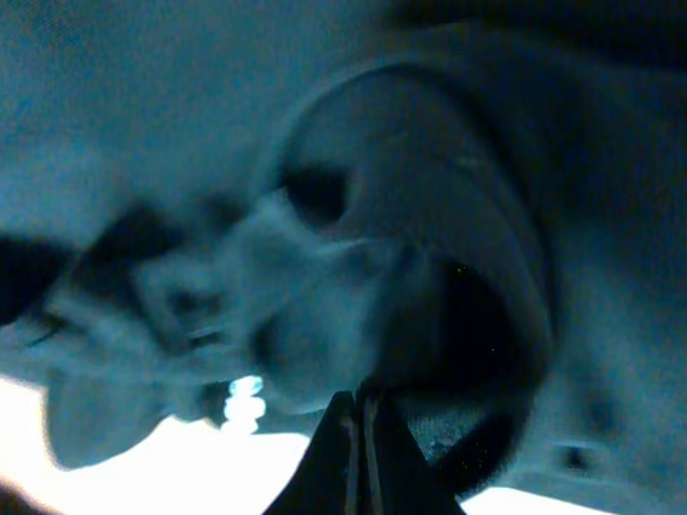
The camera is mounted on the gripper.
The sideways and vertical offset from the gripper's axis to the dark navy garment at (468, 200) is 2.4 centimetres to the right and 4.0 centimetres up.
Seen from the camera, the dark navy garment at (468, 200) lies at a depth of 10.1 centimetres.
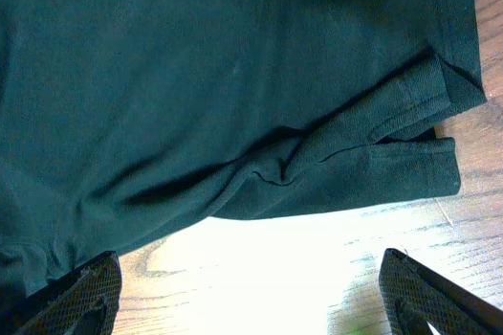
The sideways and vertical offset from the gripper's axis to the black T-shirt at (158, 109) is 7.3 centimetres to the left and 0.6 centimetres up.
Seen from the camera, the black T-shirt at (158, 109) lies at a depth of 24.9 centimetres.
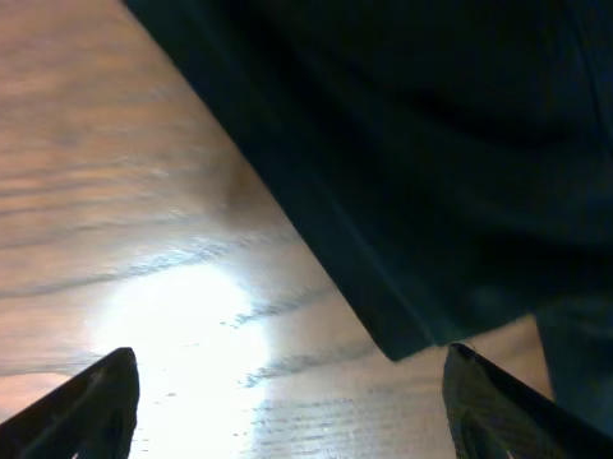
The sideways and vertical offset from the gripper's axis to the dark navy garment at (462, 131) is 5.4 centimetres to the right and 4.5 centimetres up.
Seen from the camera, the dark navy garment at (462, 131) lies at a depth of 12.7 centimetres.
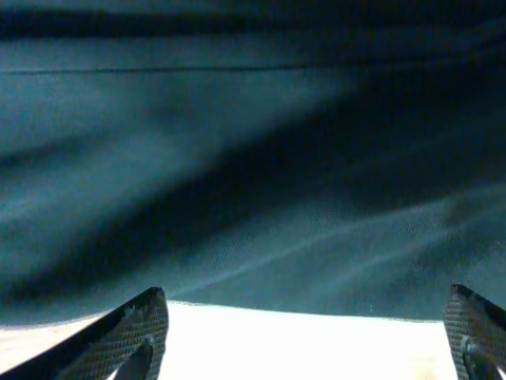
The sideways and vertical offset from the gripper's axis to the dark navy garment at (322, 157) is 0.7 centimetres to the right and 2.6 centimetres up.
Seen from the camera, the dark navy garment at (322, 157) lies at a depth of 13.4 centimetres.
